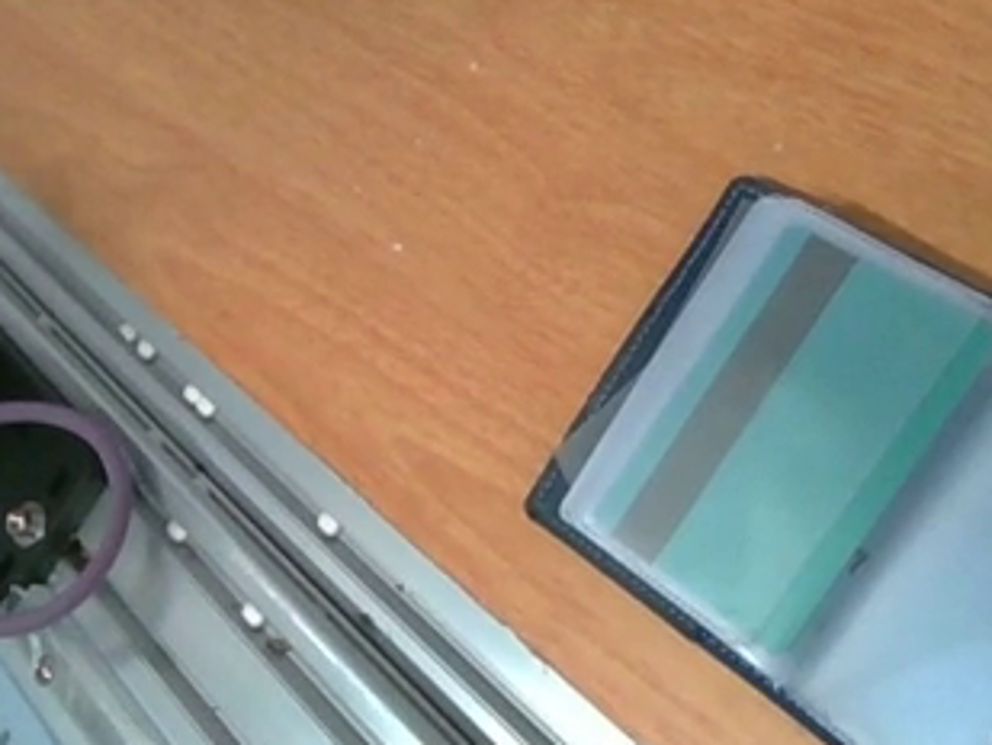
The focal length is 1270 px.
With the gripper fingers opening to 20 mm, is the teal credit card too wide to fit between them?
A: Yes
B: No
A
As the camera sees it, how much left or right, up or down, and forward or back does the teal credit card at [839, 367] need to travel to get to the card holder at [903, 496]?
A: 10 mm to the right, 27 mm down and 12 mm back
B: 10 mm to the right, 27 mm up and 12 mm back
A
